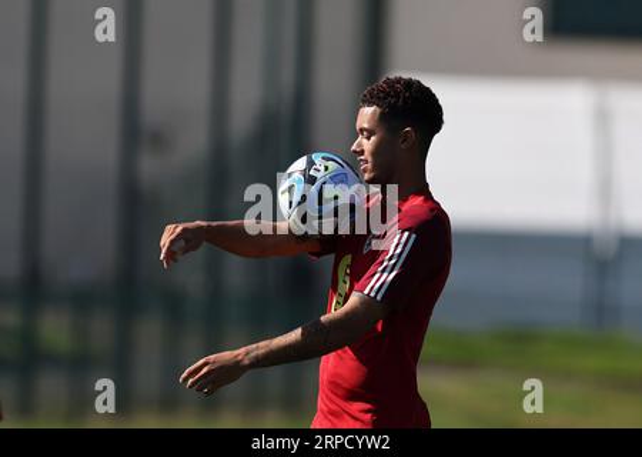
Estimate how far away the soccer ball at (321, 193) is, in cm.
1087.5
